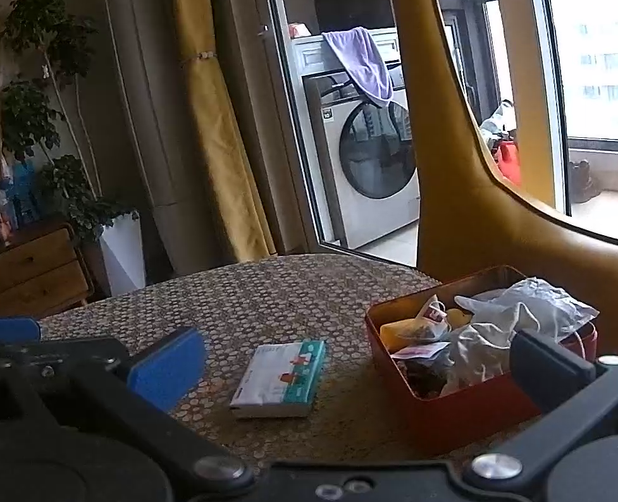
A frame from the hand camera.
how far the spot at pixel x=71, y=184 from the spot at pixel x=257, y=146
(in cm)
86.4

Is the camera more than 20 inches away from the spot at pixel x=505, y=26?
yes

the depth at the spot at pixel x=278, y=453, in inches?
16.4

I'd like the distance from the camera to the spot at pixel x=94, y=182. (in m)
1.964

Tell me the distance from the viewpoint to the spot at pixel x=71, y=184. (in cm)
189.5

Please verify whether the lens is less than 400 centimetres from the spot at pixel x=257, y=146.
yes

